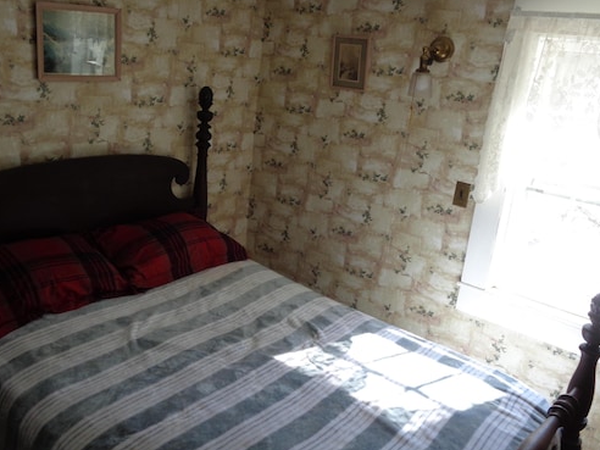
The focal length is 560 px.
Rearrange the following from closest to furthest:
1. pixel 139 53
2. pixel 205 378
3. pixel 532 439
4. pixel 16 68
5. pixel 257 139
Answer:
pixel 532 439
pixel 205 378
pixel 16 68
pixel 139 53
pixel 257 139

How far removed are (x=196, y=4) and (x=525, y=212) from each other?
2.12 m

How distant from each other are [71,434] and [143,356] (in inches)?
18.6

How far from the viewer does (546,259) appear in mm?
2847

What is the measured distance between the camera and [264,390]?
210cm

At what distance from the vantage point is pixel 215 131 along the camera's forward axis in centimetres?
353

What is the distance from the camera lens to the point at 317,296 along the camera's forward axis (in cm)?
290

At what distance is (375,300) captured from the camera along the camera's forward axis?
3435mm

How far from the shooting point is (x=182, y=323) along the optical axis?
2486 millimetres

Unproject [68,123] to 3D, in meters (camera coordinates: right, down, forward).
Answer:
(-1.16, -0.51, 2.78)

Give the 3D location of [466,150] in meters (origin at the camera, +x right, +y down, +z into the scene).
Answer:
(0.86, -0.39, 2.92)

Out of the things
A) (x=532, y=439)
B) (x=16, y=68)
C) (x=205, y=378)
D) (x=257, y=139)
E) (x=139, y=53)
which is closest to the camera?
(x=532, y=439)

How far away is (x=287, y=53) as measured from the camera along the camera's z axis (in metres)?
3.55

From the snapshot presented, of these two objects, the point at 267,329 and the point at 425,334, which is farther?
the point at 425,334

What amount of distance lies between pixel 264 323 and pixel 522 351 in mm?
1363

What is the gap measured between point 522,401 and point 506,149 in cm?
118

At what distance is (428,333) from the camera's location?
10.6 feet

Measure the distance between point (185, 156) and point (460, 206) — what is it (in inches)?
64.4

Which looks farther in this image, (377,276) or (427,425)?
(377,276)

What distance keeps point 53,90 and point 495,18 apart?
7.13ft

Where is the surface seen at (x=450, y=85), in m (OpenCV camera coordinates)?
(0.78, -0.72, 2.92)

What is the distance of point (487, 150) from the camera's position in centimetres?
278
